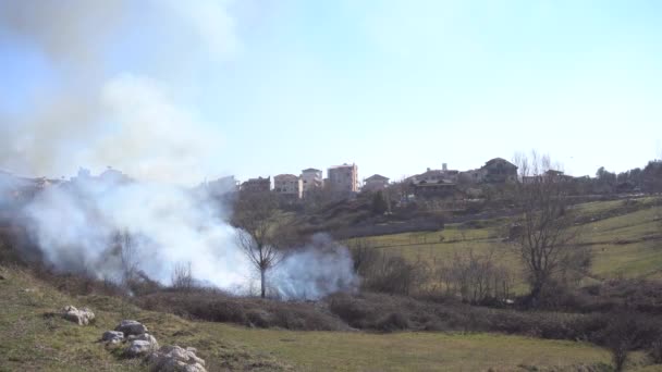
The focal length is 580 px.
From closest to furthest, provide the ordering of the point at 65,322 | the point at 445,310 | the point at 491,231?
the point at 65,322 → the point at 445,310 → the point at 491,231

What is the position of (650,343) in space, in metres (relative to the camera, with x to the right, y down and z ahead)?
(16.04, 7.90, 29.34)

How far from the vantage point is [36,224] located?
3828cm

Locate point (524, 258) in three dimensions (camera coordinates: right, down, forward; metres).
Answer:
(14.80, 5.54, 44.75)

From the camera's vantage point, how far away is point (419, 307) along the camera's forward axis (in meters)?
38.3

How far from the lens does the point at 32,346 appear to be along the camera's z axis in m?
13.5

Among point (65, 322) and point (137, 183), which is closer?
point (65, 322)

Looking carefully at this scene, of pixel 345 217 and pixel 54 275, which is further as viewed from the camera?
pixel 345 217

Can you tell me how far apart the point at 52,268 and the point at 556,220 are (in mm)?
36948

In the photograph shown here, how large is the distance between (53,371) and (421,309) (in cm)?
2910

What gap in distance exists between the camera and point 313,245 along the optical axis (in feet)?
164

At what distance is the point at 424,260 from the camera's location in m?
49.8

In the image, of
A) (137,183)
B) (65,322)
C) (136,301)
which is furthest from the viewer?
(137,183)

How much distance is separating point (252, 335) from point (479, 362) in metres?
11.0

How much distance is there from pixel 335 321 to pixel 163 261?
15031mm

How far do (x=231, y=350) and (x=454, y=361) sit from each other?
11.0 meters

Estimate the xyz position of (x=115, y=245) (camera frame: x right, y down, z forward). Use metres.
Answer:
(-14.58, 4.02, 39.62)

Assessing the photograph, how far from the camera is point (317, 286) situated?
45562 millimetres

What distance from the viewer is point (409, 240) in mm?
62531

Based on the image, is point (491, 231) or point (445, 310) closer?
point (445, 310)

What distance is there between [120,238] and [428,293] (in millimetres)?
22320

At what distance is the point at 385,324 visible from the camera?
35.4m

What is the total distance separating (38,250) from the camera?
37.6m
